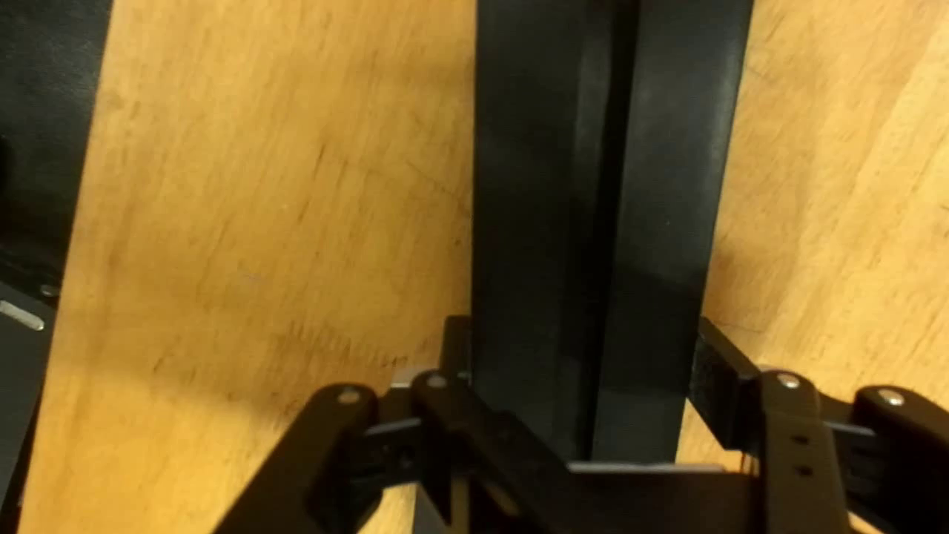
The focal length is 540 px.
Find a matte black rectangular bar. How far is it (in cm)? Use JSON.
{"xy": [693, 30], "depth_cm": 12.4}
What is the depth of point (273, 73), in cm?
15.7
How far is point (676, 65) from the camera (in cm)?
12.7
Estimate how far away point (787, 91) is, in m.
0.158
